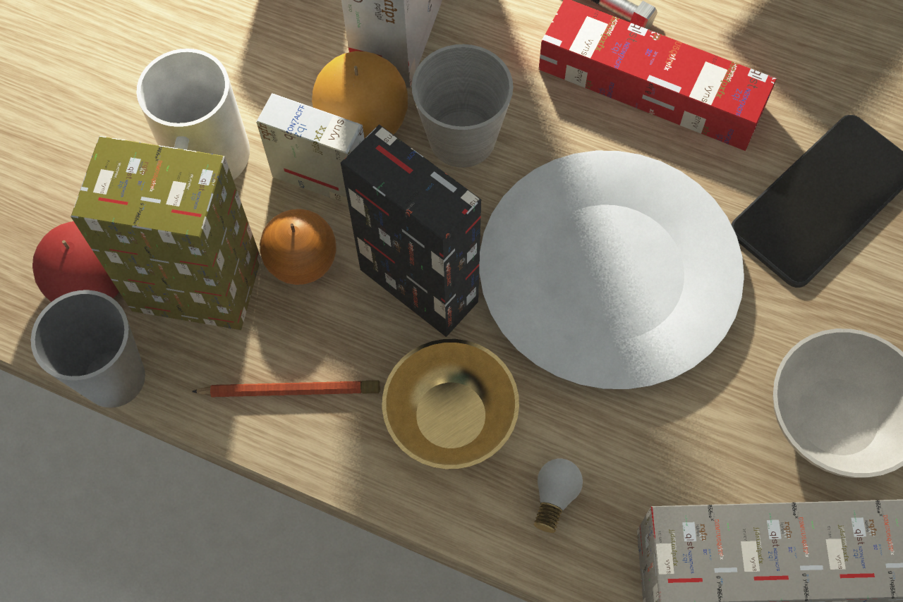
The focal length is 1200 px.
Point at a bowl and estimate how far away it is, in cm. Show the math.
Pixel: (450, 403)
Opposite edges: (382, 403), (518, 403)
Size in the image = 518 − 382 = 136 px
True size ≈ 10.1 cm
Distance = focal length × true size ÷ size in the image = 1200 × 10.1 ÷ 136 = 89.1 cm
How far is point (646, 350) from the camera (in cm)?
92.4
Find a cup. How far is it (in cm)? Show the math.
Pixel: (88, 346)
Opposite edges: (42, 311), (144, 377)
Size in the image = √((144 − 42)² + (377 − 311)²) = 121 px
True size ≈ 9.4 cm
Distance = focal length × true size ÷ size in the image = 1200 × 9.4 ÷ 121 = 93.2 cm
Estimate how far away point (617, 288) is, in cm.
95.2
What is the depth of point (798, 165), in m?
0.990
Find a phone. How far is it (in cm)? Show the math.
Pixel: (822, 201)
Opposite edges: (790, 166), (857, 233)
Size in the image = √((857 − 790)² + (233 − 166)²) = 95 px
True size ≈ 7.7 cm
Distance = focal length × true size ÷ size in the image = 1200 × 7.7 ÷ 95 = 97.3 cm
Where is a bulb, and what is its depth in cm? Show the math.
Pixel: (556, 491)
Opposite edges: (556, 526), (561, 459)
Size in the image = √((561 − 556)² + (526 − 459)²) = 67 px
True size ≈ 4.9 cm
Distance = focal length × true size ÷ size in the image = 1200 × 4.9 ÷ 67 = 87.8 cm
